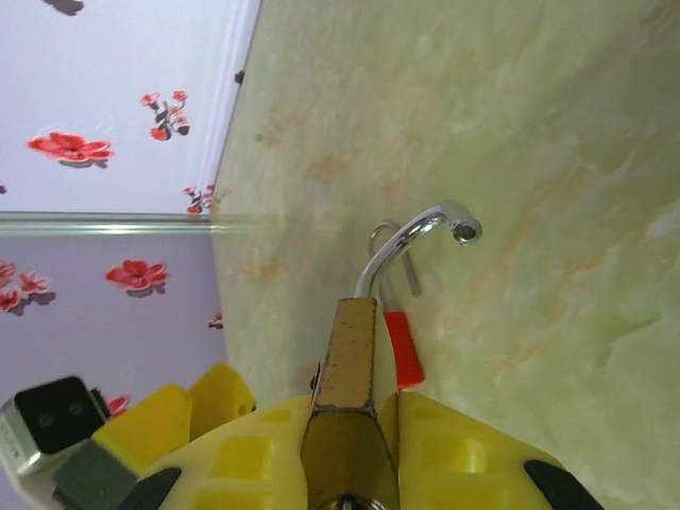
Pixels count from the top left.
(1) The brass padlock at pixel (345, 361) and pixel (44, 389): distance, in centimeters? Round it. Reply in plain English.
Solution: In the real scene, the brass padlock at pixel (345, 361) and pixel (44, 389) are separated by 24 centimeters, point to point.
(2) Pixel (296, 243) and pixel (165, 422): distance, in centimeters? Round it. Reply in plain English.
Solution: In the real scene, pixel (296, 243) and pixel (165, 422) are separated by 26 centimeters, point to point.
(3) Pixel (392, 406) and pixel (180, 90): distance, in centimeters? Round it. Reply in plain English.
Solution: In the real scene, pixel (392, 406) and pixel (180, 90) are separated by 67 centimeters, point to point.
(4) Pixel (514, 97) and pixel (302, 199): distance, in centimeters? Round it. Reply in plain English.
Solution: In the real scene, pixel (514, 97) and pixel (302, 199) are separated by 25 centimeters, point to point.
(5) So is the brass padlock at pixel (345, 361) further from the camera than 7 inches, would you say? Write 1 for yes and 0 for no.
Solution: 0
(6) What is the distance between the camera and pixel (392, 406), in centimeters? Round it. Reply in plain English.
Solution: The distance between the lens and pixel (392, 406) is 8 centimeters.
